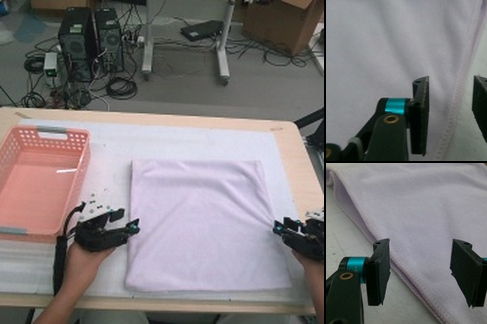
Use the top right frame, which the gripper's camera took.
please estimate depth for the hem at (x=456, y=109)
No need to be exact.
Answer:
Approx. 126 millimetres.
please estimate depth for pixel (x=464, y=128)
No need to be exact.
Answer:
Approx. 117 millimetres.
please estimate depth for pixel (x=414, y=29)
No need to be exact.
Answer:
Approx. 179 millimetres.
